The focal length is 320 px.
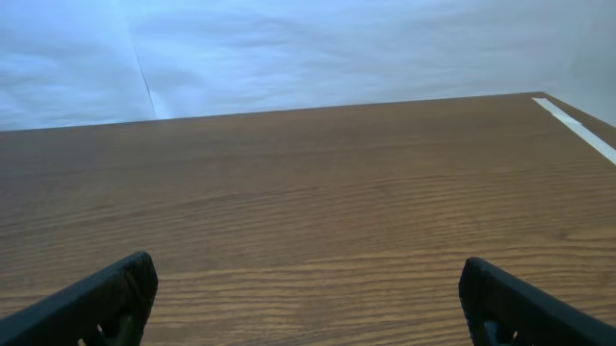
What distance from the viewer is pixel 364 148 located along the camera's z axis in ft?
1.658

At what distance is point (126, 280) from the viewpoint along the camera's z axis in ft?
0.271

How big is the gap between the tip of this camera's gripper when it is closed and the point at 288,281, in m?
0.214

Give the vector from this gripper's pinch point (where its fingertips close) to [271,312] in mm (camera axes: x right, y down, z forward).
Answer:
(-31, 88, 174)

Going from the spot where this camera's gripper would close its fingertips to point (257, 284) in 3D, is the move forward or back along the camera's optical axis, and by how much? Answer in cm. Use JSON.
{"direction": "forward", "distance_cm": 20.0}

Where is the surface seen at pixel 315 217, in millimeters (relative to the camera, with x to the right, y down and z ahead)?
(10, 49, 374)

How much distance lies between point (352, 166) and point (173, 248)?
0.855ft

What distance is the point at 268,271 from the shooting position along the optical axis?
0.311 meters

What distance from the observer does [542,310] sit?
0.068 m

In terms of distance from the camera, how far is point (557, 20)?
59.3cm

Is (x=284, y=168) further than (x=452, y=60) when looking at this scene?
No

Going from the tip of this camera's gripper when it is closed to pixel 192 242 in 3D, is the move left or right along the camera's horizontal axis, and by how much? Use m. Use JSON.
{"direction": "left", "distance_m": 0.128}

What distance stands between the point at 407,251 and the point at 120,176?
0.411 meters

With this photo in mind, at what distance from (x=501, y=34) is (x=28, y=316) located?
2.448 ft

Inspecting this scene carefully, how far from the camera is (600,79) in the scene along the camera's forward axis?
0.616m

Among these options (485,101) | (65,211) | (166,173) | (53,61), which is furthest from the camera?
(485,101)

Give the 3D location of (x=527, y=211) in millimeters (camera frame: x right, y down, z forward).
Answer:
(260, 42, 368)

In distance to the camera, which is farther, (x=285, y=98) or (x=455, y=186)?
(x=285, y=98)

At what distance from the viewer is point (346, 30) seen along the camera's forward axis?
0.563m

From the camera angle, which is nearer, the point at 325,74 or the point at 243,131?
the point at 243,131

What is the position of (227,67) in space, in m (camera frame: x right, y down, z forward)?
(-0.146, -0.201, 0.580)

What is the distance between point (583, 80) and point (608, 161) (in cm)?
28.9

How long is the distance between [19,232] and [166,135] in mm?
257

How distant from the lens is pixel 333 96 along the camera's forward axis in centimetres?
63.6

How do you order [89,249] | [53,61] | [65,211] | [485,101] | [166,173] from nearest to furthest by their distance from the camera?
[89,249]
[65,211]
[166,173]
[53,61]
[485,101]

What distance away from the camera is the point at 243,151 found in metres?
0.510

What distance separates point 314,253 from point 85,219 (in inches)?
11.35
